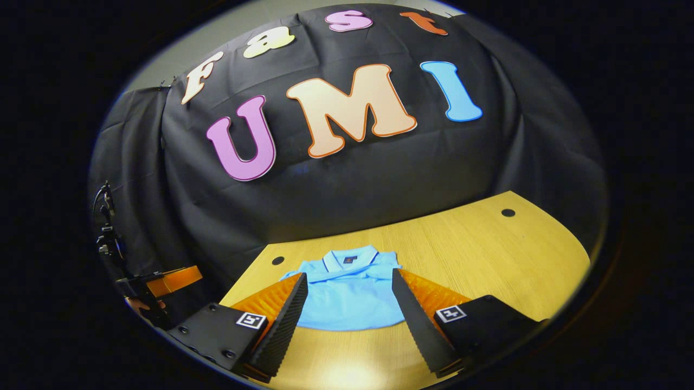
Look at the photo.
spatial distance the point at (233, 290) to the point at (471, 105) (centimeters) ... 117.0
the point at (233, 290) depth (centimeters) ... 44.0
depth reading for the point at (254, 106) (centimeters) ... 44.7
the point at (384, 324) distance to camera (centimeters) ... 25.7
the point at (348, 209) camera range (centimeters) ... 60.1
